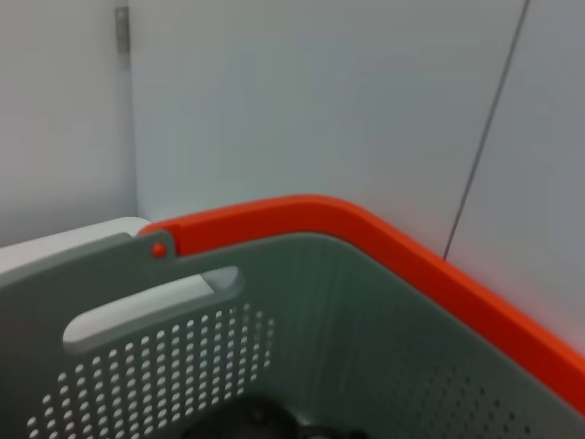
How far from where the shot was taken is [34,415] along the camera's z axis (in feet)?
1.085

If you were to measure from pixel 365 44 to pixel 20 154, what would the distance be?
1.313 ft

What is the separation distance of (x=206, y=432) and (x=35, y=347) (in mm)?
161

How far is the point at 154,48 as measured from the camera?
56.5cm

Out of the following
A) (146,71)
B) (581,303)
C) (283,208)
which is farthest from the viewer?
(146,71)

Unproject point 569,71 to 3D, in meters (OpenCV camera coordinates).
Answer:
(0.133, -0.071, 0.284)

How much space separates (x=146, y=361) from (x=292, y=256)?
11.3 centimetres

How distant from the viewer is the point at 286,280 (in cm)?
39.2

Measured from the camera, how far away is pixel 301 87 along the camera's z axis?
43.0cm

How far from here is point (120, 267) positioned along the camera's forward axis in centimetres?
32.1

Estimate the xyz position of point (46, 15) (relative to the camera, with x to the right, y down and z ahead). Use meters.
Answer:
(-0.223, -0.185, 0.543)

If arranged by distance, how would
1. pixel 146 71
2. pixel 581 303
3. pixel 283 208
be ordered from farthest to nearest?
pixel 146 71 → pixel 283 208 → pixel 581 303

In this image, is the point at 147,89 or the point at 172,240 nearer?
the point at 172,240

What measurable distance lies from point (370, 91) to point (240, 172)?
17.2 centimetres

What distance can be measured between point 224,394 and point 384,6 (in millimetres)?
287

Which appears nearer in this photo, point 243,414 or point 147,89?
point 243,414

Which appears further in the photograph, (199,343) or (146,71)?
(146,71)

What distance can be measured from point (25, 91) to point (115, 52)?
0.305ft

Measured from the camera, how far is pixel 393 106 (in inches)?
14.59

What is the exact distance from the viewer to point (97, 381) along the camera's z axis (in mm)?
356

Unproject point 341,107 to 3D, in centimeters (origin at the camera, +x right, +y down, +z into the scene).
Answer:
(3.4, -7.8, 40.5)

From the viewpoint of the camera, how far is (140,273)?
332mm

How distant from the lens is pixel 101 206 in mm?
690
